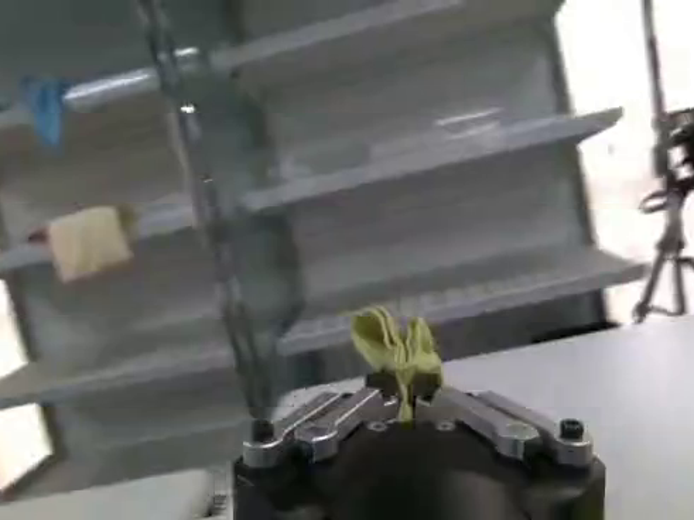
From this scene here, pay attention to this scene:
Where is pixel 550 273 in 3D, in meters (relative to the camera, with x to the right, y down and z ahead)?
(0.516, 0.034, 1.149)

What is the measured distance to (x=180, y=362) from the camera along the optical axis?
1.188 metres

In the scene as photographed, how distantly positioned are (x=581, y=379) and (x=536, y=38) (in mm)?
1212

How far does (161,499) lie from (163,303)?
1.169 metres

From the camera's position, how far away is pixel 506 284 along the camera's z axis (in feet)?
3.771

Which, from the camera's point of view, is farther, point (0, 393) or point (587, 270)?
point (0, 393)

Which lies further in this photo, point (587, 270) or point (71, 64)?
point (71, 64)

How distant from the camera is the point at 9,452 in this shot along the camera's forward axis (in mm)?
1724

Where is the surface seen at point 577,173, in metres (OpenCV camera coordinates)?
(0.693, -0.261, 1.360)

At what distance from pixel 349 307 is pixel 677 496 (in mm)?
1010

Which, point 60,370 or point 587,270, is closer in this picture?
point 587,270

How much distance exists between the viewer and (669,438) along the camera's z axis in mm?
373

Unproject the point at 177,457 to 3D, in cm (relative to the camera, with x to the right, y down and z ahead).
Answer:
(-53.0, 61.9, 148.2)

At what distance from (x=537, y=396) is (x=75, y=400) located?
1625mm

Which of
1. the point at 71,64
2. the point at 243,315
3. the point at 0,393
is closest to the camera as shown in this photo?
the point at 243,315

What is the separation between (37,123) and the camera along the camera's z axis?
3.950 ft

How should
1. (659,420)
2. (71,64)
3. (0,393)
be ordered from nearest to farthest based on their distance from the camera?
(659,420), (0,393), (71,64)

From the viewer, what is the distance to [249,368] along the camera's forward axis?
1.061 meters

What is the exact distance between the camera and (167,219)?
1.138m

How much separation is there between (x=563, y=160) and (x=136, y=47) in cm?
137.7

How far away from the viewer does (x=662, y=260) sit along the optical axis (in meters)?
1.313

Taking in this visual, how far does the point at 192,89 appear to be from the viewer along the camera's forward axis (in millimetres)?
1049

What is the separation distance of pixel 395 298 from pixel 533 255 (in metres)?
0.446
